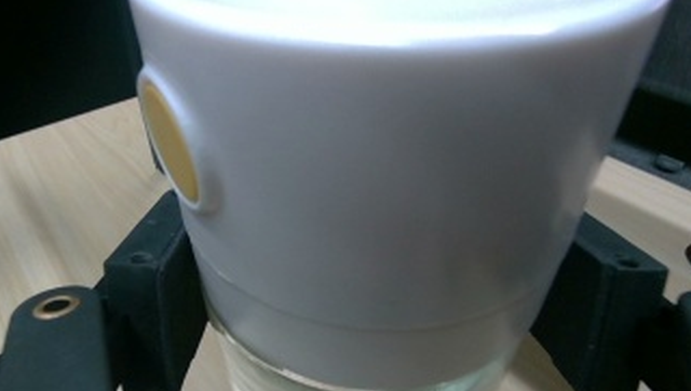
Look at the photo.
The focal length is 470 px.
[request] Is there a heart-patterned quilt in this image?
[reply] No.
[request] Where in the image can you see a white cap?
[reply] (x=387, y=137)
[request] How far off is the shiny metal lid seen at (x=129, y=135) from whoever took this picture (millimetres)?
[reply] Can't see any shiny metal lid.
